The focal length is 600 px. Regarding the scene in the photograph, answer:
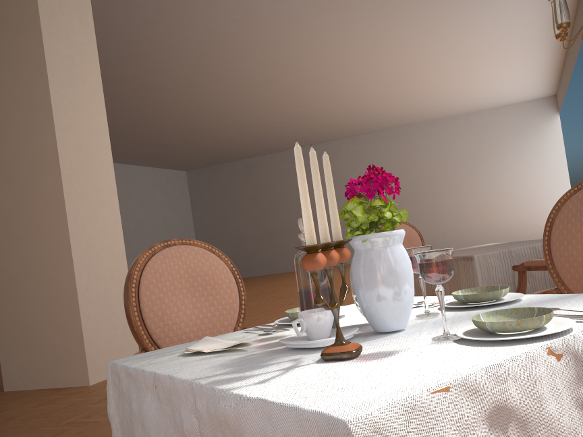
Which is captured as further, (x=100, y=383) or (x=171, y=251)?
(x=100, y=383)

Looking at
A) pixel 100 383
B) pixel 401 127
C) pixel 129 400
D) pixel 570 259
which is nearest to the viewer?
pixel 129 400

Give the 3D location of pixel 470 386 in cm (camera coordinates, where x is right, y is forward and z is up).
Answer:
(21, 68, -19)

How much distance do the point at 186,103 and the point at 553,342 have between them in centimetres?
1191

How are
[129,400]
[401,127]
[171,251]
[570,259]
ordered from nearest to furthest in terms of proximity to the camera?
1. [129,400]
2. [570,259]
3. [171,251]
4. [401,127]

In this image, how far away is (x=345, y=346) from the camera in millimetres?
878

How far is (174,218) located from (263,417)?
1983 centimetres

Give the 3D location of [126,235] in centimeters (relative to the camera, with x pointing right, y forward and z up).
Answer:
(-483, 1769, -49)

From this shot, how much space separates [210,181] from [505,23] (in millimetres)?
12902

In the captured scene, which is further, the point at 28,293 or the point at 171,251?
the point at 28,293

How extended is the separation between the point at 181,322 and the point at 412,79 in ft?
38.9

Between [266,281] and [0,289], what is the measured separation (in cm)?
1128

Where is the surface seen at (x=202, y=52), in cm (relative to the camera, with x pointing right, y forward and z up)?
(-137, 933, 256)

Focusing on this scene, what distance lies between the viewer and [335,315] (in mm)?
895

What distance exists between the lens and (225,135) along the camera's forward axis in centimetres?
1591

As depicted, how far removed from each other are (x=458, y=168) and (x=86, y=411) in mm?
15587

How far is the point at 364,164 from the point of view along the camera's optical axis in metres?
18.9

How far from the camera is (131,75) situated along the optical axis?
9957 millimetres

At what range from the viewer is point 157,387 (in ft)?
3.28

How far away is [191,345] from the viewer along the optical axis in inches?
47.3

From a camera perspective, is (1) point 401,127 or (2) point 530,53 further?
(1) point 401,127

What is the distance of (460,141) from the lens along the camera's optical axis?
58.3ft

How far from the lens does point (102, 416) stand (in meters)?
3.63
